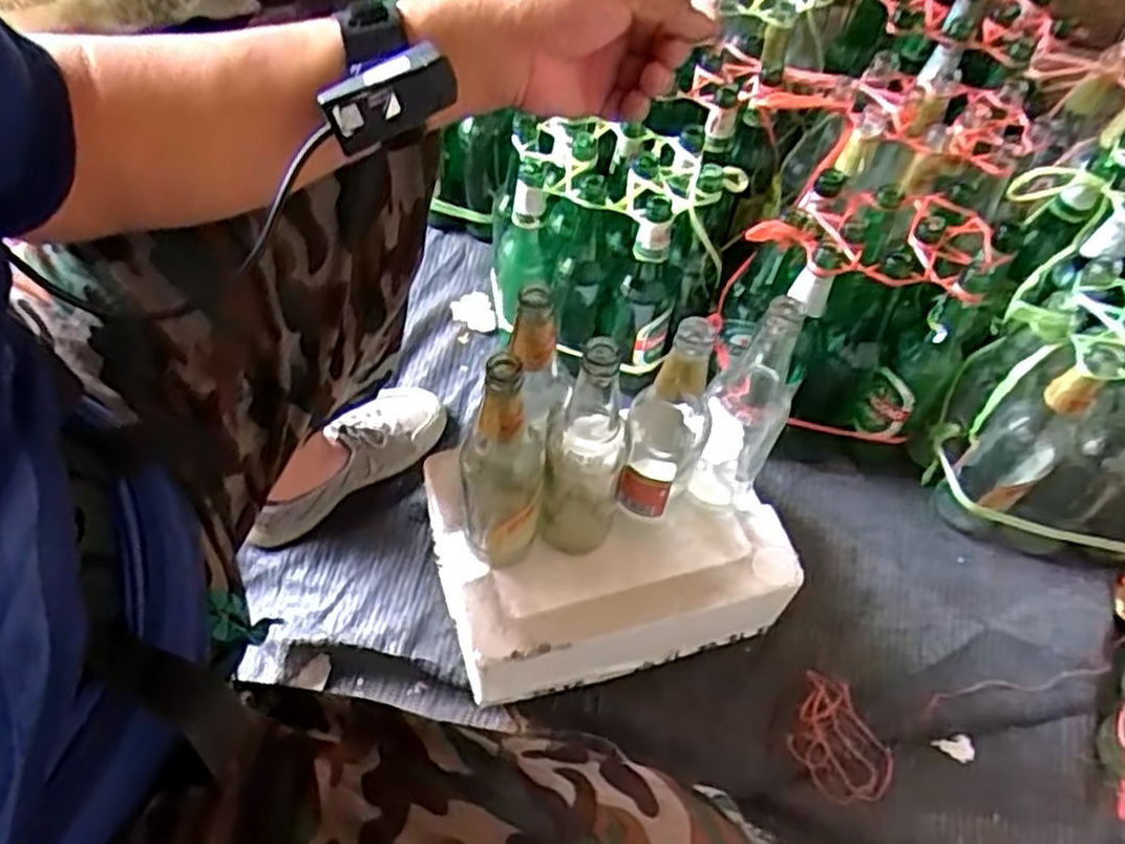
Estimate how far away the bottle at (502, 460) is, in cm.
65.8
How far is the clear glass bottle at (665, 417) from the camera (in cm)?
67.7
